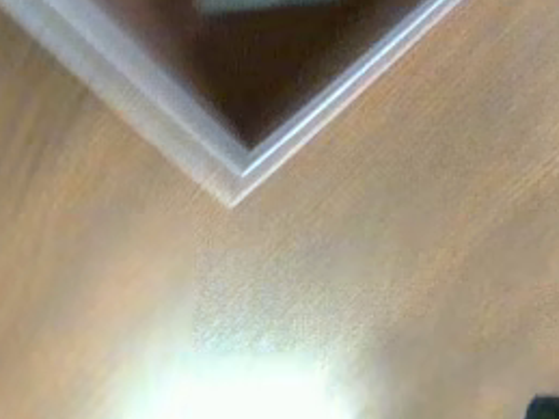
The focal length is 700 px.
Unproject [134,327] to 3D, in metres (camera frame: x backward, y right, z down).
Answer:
(-0.347, -0.073, 0.059)

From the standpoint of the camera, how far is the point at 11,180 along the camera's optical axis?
317 mm

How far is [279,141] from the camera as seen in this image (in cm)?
21.6

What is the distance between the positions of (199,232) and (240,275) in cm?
2.9

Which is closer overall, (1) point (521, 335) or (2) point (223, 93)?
(2) point (223, 93)

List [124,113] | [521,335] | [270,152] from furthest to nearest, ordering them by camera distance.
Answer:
[521,335] > [124,113] > [270,152]

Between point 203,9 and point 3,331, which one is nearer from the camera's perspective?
point 203,9

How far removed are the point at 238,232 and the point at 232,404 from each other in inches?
3.90

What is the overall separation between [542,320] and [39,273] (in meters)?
0.237

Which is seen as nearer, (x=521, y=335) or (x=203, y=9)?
(x=203, y=9)

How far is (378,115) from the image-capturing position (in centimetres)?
29.8

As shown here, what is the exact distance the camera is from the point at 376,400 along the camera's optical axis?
0.357 meters

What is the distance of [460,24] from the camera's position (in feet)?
0.925

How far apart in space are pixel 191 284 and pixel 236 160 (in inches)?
5.33

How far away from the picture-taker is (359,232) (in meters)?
0.320

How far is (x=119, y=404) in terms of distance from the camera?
36.8 centimetres

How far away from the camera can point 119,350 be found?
353mm

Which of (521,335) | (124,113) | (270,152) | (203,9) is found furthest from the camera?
(521,335)

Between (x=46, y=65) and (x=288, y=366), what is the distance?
18.4 centimetres

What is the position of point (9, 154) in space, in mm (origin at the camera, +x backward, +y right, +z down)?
(-312, -125, -26)

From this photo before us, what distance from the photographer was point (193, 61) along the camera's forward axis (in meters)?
0.291

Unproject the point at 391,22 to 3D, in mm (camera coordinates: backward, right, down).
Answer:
(-281, 43, -74)

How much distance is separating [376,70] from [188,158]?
8.8 cm
